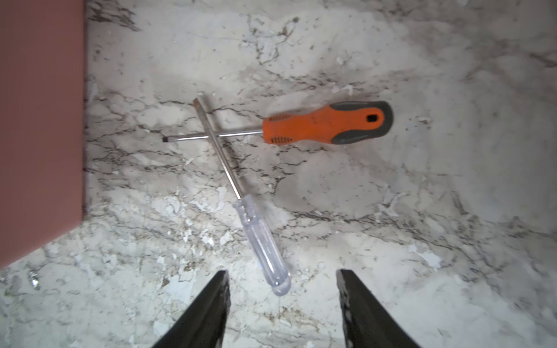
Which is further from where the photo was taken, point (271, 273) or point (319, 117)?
point (271, 273)

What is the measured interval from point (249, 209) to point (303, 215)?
0.041 meters

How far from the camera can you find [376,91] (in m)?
0.140

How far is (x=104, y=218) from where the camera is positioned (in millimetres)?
143

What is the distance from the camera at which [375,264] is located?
156 mm

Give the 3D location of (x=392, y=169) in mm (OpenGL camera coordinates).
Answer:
(85, 3, -147)

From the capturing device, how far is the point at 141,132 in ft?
0.450

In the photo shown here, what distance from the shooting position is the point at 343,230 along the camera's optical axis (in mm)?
152

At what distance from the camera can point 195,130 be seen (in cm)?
13.8

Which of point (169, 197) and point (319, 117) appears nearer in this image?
point (319, 117)

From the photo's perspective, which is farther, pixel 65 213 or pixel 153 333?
pixel 153 333

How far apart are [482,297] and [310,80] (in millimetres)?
219

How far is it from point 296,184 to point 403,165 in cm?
8.3

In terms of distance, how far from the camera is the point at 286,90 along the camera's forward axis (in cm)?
13.8

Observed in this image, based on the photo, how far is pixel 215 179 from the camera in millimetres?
143

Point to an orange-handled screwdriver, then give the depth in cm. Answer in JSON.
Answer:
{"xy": [325, 121], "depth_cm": 12.0}

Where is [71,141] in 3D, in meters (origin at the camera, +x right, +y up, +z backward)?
(-0.135, 0.019, -0.126)

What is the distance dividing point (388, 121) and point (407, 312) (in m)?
0.150

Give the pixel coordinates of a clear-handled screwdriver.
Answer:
(262,237)
